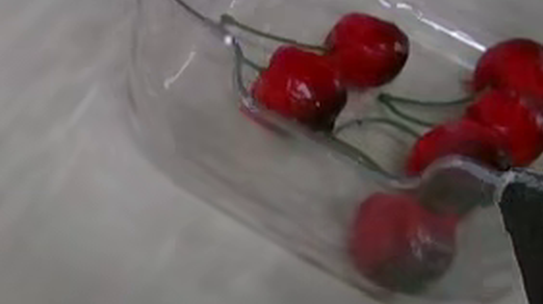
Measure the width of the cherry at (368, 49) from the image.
I'd say 0.030 m.
